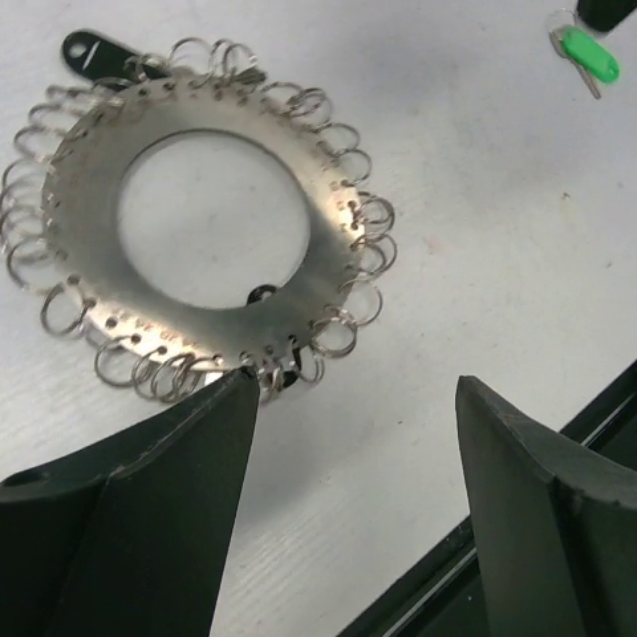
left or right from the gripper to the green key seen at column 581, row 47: right
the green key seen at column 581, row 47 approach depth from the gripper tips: 0.27 m
